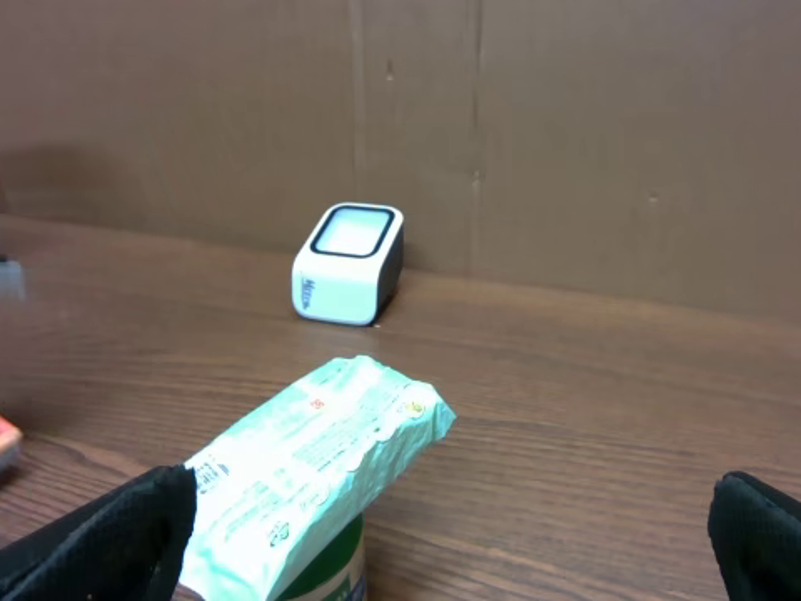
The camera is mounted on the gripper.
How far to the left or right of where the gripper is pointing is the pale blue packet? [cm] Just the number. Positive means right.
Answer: -6.0
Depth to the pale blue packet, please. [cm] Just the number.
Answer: 20.0
